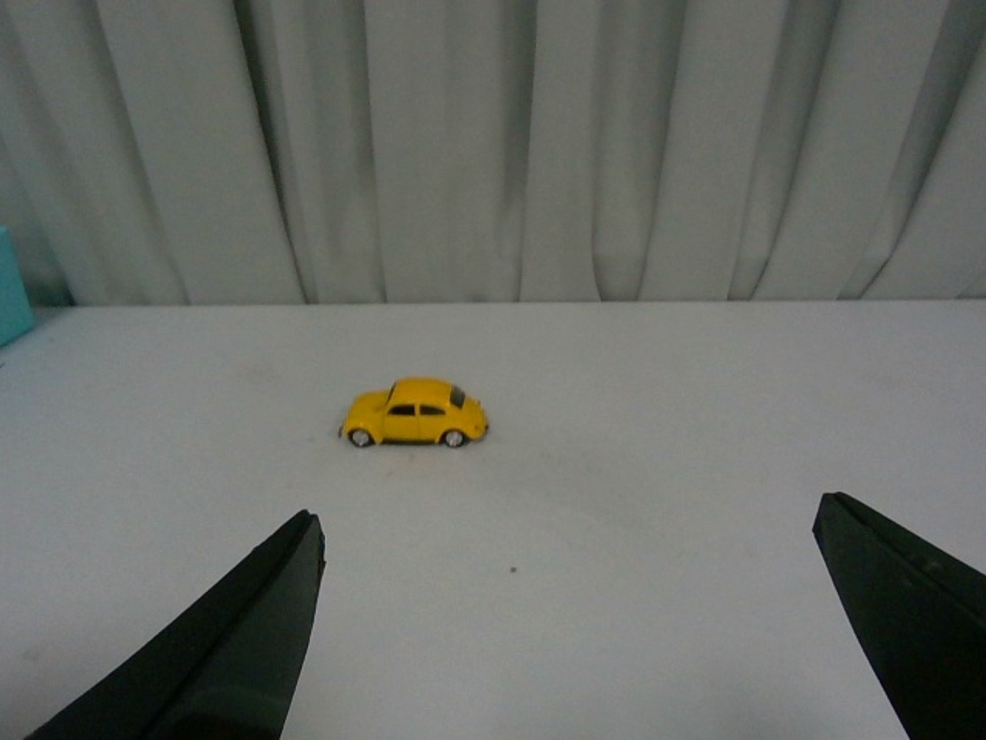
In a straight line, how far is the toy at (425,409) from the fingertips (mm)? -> 376
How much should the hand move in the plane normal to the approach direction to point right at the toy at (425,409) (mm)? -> 61 to the left; 187 down
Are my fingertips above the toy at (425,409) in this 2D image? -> no
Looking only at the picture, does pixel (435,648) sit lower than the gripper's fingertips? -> yes
